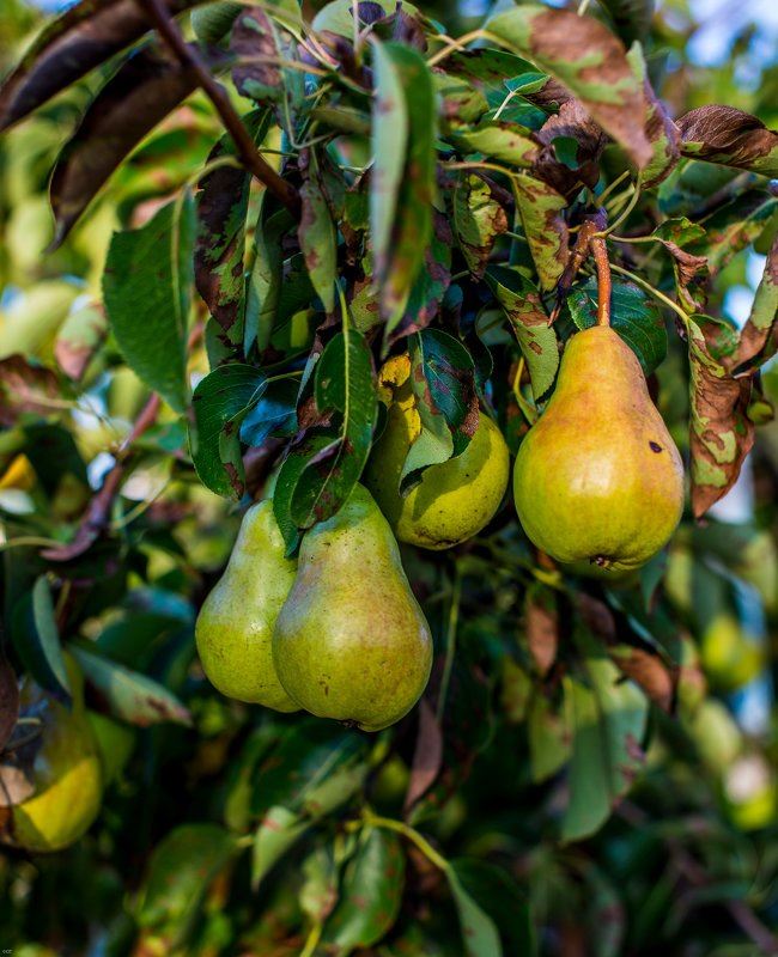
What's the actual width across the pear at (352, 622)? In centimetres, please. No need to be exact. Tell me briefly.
Approximately 5 centimetres.
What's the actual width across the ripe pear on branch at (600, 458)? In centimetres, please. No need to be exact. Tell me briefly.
Approximately 6 centimetres.
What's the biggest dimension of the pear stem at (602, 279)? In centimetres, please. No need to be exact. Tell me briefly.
I'd guess 3 centimetres.
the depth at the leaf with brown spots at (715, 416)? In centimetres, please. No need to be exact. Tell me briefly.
Close to 60 centimetres.
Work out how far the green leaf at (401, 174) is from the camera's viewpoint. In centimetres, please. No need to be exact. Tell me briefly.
Approximately 47 centimetres.
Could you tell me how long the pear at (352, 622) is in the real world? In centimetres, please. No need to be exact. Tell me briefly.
I'd guess 9 centimetres.
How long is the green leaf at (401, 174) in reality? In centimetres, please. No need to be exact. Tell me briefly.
About 9 centimetres.
